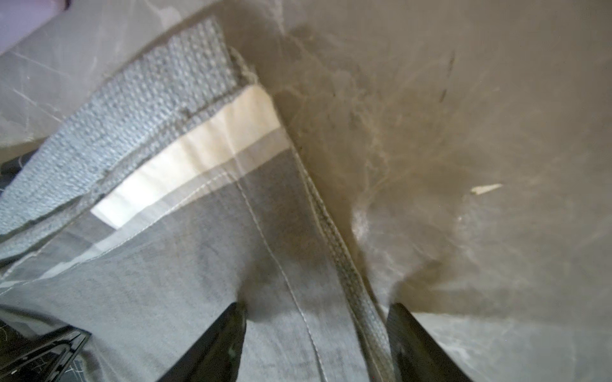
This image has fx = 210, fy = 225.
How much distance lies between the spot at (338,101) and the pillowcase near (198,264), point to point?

9.0 cm

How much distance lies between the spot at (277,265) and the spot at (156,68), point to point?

7.9 cm

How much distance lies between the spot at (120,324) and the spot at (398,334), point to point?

17.4 cm

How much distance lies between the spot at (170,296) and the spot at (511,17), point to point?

16.7 cm

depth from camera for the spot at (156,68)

6.6 cm

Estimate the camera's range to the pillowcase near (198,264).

9.9 cm

